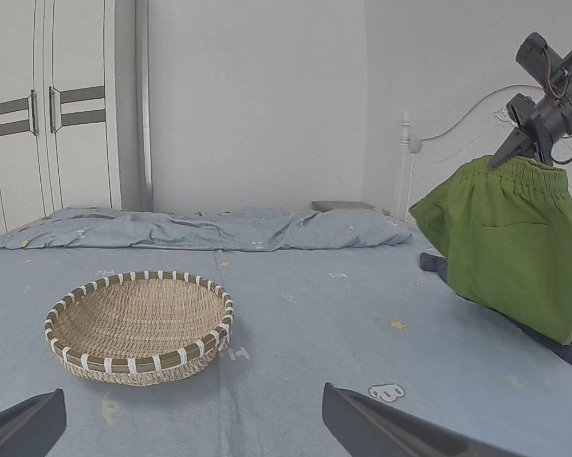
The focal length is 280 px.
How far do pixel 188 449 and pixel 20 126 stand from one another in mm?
1638

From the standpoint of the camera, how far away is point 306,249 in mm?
962

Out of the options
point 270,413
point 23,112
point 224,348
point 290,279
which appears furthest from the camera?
point 23,112

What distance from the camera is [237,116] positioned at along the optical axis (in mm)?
1827

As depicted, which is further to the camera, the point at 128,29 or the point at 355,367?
the point at 128,29

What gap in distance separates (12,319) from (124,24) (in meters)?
1.63

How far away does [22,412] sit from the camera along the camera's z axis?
4.6cm

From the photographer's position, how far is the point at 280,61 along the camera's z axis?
182.6 centimetres

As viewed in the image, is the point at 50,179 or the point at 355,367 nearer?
the point at 355,367

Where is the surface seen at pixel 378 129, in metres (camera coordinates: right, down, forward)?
(0.645, -0.666, 1.937)

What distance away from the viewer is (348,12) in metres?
1.87

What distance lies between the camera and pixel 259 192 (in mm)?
1978

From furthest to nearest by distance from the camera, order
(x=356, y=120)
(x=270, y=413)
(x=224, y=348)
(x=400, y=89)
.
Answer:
(x=356, y=120) > (x=400, y=89) > (x=224, y=348) > (x=270, y=413)

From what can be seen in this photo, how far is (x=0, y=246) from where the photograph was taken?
675 millimetres

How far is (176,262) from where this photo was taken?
0.73 meters

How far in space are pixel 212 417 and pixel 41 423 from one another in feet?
0.91

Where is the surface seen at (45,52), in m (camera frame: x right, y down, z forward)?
(-1.112, -0.950, 0.948)

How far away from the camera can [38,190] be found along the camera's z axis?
1.09 meters

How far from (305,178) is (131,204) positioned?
1.20m

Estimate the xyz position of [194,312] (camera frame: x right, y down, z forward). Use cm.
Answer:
(-15.3, 14.5, 45.4)

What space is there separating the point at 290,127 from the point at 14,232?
1746mm

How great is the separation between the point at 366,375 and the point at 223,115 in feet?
5.83
